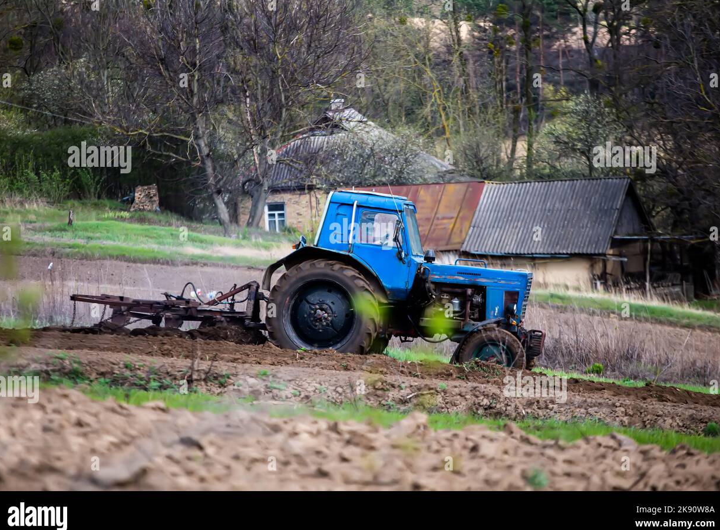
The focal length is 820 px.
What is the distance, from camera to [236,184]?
3587 centimetres

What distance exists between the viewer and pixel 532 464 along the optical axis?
553cm

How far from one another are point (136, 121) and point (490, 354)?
25.7 meters

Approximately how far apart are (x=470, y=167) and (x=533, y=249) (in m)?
11.3

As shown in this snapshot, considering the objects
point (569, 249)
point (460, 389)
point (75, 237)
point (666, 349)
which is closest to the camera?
point (460, 389)

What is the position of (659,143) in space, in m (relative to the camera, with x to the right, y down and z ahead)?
(10.30, -4.18, 28.08)

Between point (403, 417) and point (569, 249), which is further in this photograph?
point (569, 249)

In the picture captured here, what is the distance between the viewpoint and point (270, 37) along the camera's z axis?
32.3 metres

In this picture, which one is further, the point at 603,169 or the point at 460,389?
the point at 603,169

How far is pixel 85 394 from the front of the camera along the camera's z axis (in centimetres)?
693

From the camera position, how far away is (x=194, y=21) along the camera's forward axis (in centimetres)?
3186

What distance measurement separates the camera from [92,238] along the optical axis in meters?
24.5

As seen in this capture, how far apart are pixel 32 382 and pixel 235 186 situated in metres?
28.8

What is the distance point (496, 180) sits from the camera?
39.1 meters

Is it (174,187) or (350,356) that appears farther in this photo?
(174,187)

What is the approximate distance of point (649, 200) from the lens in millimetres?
32536

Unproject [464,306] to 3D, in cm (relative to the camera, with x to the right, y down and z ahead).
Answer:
(155, 61, 1206)

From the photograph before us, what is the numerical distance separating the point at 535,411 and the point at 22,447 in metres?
5.95

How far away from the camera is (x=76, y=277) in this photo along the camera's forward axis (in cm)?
1920

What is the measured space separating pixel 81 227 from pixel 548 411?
66.7ft

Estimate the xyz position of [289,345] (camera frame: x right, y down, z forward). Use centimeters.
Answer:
(-102, 115, 1176)

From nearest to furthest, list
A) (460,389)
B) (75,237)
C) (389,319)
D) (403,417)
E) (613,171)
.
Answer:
(403,417) → (460,389) → (389,319) → (75,237) → (613,171)

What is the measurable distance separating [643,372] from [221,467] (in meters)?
12.1
